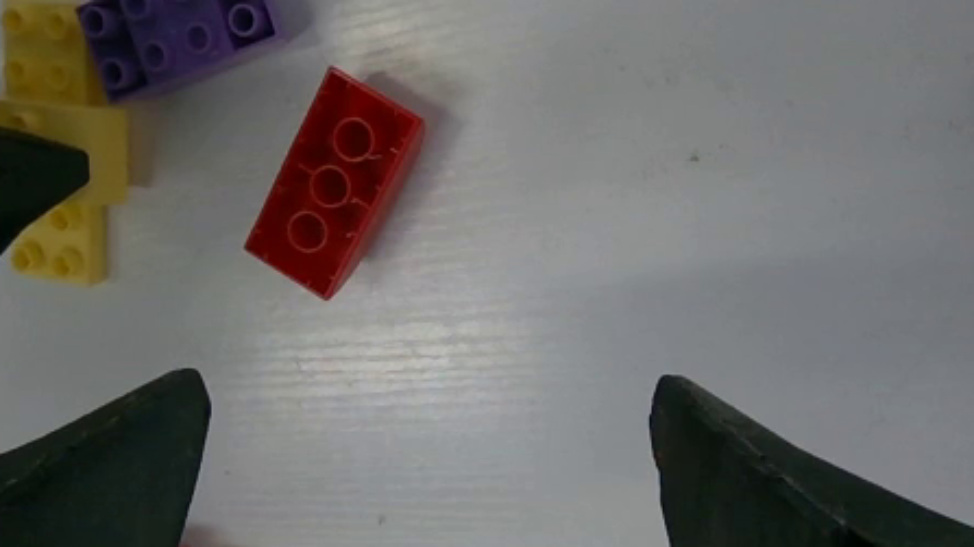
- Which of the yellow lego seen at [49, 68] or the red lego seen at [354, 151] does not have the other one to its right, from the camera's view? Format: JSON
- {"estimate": "the red lego"}
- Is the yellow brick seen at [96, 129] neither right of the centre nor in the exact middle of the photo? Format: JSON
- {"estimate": "yes"}
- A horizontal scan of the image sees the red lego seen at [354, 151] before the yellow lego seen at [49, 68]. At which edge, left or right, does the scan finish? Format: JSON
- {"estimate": "left"}
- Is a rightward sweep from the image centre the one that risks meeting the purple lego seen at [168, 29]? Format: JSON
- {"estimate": "no"}
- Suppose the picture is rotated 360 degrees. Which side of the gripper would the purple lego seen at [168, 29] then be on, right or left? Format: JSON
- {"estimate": "left"}
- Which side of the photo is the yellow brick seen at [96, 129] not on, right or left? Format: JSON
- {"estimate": "right"}
